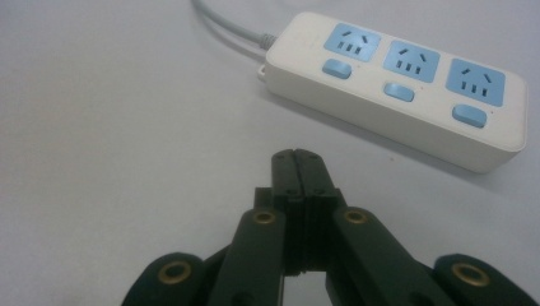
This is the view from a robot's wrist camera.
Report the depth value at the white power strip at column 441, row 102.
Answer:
The camera is 169 millimeters from the white power strip at column 441, row 102.
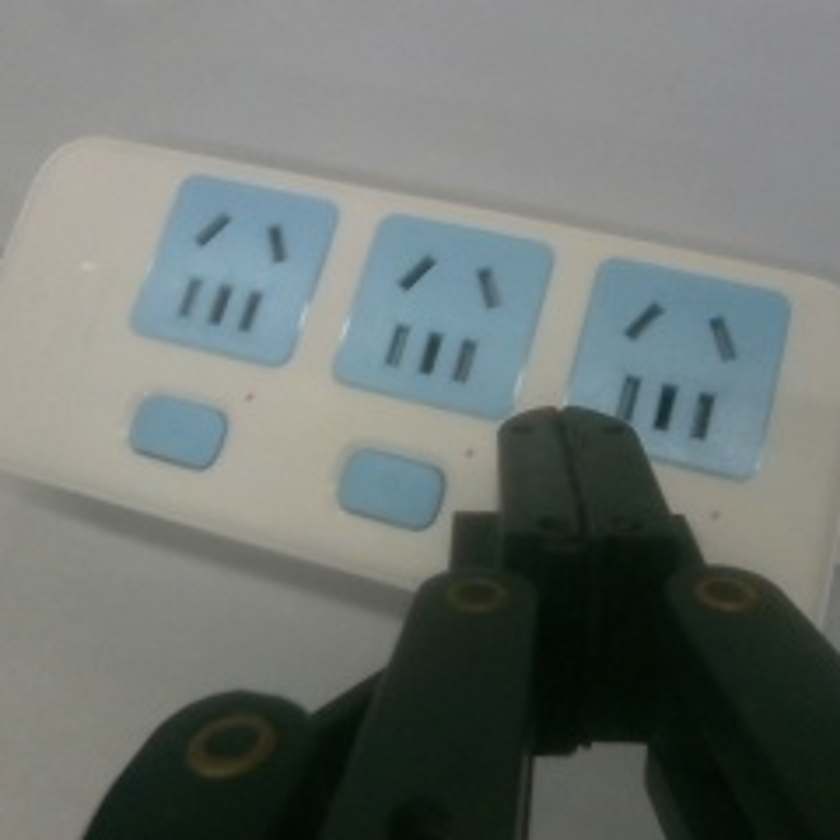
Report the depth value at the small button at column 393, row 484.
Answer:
The camera is 131 millimeters from the small button at column 393, row 484.
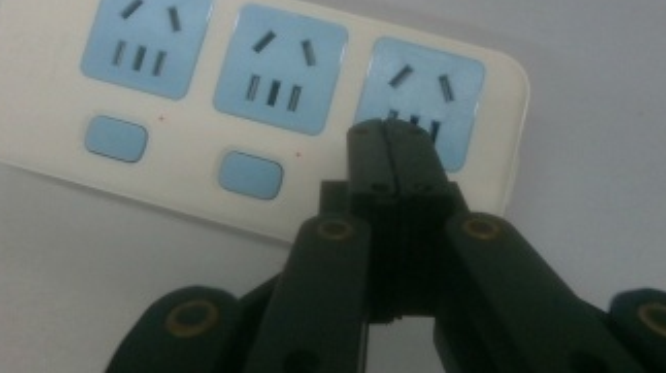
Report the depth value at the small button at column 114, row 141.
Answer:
The camera is 131 millimeters from the small button at column 114, row 141.
